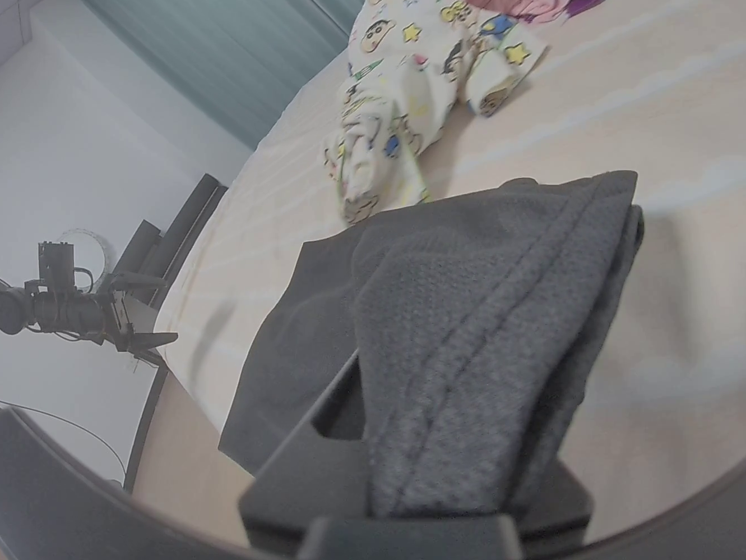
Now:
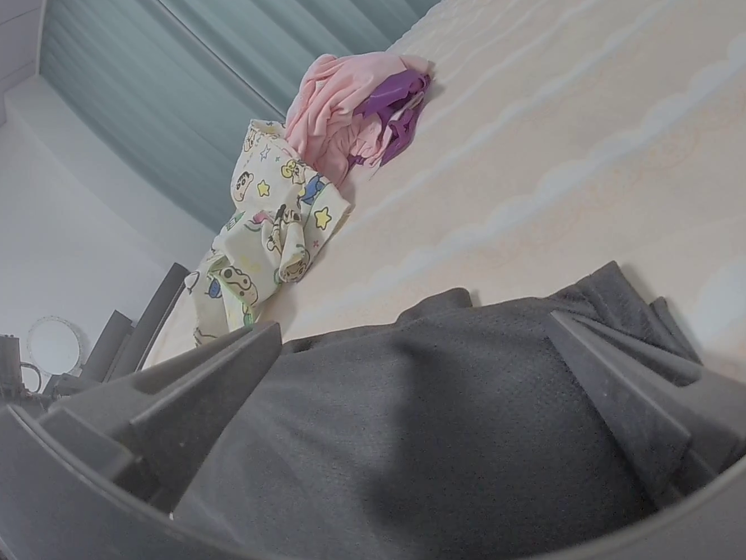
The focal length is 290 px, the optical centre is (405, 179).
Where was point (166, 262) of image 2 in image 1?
[197, 174]
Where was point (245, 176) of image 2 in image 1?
[381, 24]
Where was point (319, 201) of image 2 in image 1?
[511, 37]
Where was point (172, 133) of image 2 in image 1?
[212, 41]
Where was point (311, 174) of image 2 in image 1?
[489, 15]
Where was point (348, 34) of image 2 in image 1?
out of view
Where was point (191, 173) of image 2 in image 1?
[230, 83]
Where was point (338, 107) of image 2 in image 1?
out of view
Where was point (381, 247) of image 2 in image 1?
[636, 61]
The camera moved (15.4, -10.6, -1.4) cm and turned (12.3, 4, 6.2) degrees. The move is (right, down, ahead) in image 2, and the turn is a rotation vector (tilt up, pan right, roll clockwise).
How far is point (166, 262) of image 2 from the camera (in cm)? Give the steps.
Match in image 1: (197, 174)
Lens distortion: too large to triangulate
Depth by eye ~ 208.5 cm
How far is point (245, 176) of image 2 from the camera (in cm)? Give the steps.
Match in image 1: (381, 24)
Lens distortion: too large to triangulate
Depth by eye ~ 37.9 cm
